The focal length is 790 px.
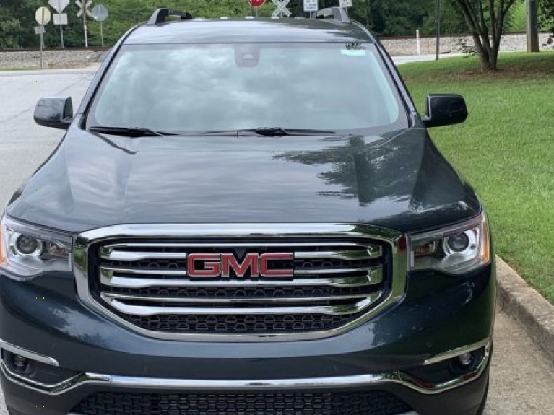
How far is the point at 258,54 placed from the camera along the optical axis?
457cm

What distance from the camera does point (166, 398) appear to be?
2.76 meters

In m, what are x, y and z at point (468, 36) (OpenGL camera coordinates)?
(9.48, 8.48, -39.36)

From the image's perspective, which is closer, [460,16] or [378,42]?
[378,42]

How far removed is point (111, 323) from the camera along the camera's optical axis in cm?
278

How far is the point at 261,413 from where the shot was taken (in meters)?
2.77

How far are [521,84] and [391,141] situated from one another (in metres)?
13.4

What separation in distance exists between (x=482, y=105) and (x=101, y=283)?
11.2m

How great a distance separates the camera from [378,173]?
3.30 meters

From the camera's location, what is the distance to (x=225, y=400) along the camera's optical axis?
276cm

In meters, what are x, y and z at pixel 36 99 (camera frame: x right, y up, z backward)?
(-5.82, 2.62, -19.00)

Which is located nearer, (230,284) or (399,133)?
(230,284)

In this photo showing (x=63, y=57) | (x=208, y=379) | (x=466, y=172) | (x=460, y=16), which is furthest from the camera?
(x=63, y=57)

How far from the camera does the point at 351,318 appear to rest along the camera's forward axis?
9.22 feet

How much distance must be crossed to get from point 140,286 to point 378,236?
0.87 meters

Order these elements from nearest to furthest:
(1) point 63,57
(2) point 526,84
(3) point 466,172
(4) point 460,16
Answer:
(3) point 466,172
(2) point 526,84
(4) point 460,16
(1) point 63,57

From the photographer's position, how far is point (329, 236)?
2.79 m

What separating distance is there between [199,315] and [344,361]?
533 mm

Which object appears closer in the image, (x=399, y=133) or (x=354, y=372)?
(x=354, y=372)

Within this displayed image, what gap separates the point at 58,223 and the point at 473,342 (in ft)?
5.29

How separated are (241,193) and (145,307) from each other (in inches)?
22.5

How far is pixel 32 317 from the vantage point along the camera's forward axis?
113 inches

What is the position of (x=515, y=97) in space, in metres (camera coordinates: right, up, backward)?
(4.10, 1.89, -13.68)
